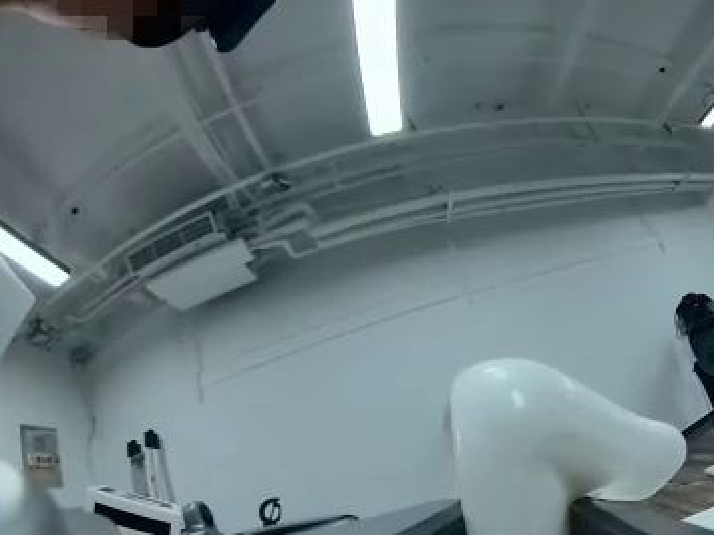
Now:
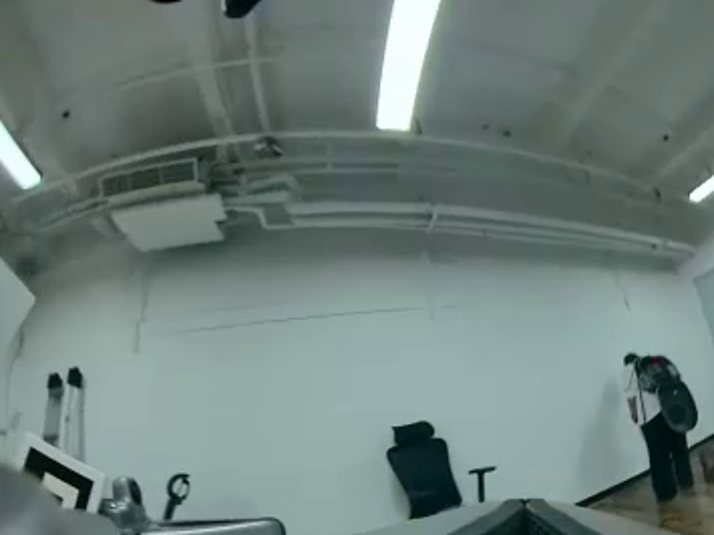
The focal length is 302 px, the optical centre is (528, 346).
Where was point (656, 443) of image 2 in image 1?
[712, 386]
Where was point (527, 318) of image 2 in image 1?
[564, 283]
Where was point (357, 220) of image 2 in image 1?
[377, 228]
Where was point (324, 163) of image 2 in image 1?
[332, 183]
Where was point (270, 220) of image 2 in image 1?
[296, 249]
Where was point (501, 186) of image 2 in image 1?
[508, 159]
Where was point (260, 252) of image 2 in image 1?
[294, 281]
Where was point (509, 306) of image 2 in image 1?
[544, 275]
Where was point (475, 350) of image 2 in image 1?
[519, 326]
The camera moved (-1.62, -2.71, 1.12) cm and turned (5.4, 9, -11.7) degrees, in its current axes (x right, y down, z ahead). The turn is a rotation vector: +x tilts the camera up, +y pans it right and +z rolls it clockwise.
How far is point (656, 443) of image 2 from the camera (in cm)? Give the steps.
In image 1: (712, 386)
Lens distortion: too large to triangulate
Depth ~ 257.6 cm
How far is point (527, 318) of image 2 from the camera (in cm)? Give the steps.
In image 1: (564, 283)
Lens distortion: small
Corrected for the turn = (564, 283) rotated by (-5.4, -9, 11.7) degrees = (525, 316)
Shift in x = 525 - 527 = -2 px, too small to triangulate
Depth ~ 306.3 cm
